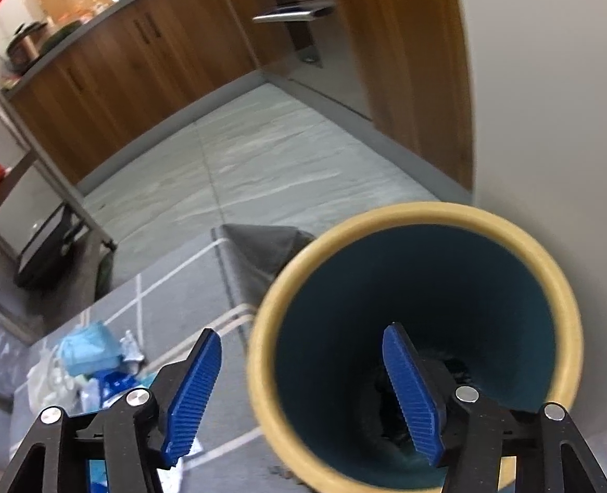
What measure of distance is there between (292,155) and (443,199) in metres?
0.493

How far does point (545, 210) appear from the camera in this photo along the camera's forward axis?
0.701 feet

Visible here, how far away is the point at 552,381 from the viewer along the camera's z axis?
0.521ft

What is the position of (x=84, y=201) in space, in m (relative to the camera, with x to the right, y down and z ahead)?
(-1.212, -0.257, 1.461)

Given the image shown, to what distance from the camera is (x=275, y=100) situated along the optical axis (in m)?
1.331

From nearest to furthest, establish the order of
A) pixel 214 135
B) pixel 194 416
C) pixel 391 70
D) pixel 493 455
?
pixel 493 455, pixel 194 416, pixel 391 70, pixel 214 135

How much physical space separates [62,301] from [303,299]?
789 millimetres

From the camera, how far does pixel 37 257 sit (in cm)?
72.6

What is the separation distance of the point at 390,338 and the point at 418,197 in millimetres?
611

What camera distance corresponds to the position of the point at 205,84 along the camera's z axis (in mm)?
1440

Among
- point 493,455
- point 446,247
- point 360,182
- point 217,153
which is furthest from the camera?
point 217,153

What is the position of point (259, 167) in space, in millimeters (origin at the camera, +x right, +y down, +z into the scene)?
(-136, -243, 966)

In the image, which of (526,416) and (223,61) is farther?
(223,61)

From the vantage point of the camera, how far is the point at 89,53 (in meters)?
1.074

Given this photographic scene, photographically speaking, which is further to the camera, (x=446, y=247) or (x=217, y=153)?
(x=217, y=153)

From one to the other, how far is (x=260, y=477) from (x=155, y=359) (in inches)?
7.24

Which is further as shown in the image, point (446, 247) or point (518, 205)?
point (446, 247)

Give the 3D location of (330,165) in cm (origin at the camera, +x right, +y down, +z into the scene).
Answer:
(7.2, -22.0, 84.9)

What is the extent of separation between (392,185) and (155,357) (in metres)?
0.605

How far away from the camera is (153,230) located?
3.138 feet

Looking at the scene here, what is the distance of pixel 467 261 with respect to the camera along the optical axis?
0.284m

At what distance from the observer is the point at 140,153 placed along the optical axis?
1.518 metres

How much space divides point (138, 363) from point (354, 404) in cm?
27.0
